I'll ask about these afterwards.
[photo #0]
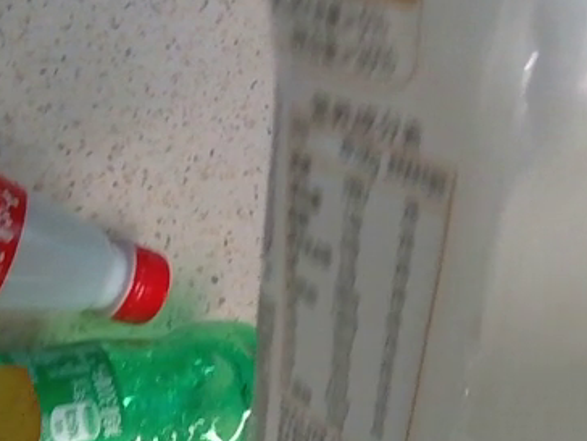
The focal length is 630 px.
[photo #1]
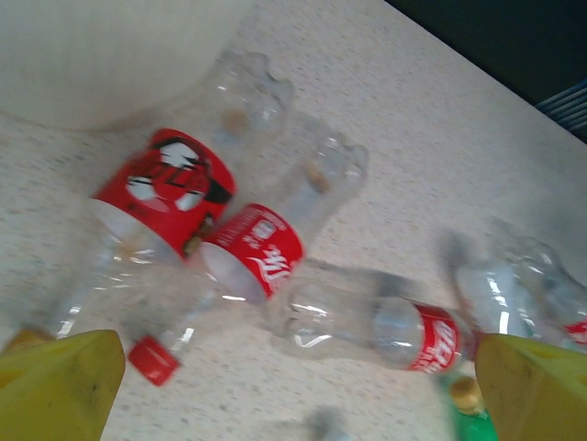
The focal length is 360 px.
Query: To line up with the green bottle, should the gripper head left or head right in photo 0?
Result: left
